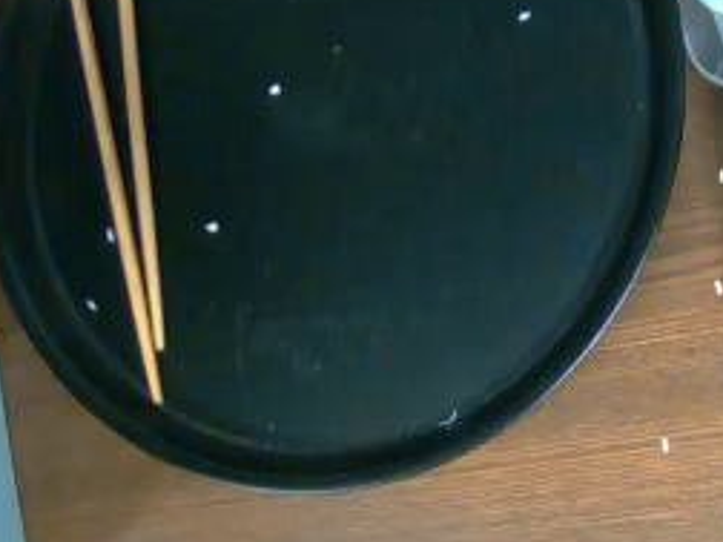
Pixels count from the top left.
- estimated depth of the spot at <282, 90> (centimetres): 47.8
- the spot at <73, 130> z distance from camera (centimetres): 52.5
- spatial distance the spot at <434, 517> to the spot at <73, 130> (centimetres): 27.9
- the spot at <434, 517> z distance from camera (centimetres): 43.4
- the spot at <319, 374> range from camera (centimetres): 45.7
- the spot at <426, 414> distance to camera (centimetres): 43.3
